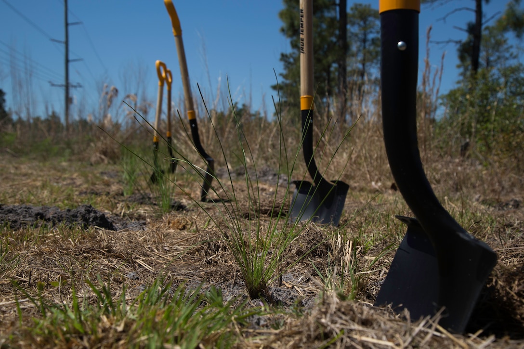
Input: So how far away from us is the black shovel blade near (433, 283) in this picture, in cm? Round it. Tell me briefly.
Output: The black shovel blade near (433, 283) appears at a camera distance of 52 cm.
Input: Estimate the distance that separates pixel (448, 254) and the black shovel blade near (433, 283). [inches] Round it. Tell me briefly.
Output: The black shovel blade near (433, 283) lies at a distance from pixel (448, 254) of about 2 in.
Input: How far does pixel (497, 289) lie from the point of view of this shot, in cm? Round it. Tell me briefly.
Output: In camera coordinates, pixel (497, 289) has a depth of 52 cm.
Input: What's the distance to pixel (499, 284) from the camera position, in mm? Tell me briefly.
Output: Measured from the camera, pixel (499, 284) is 519 mm away.
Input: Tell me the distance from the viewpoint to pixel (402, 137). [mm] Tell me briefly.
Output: Pixel (402, 137) is at a depth of 500 mm.
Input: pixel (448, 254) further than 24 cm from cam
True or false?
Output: true
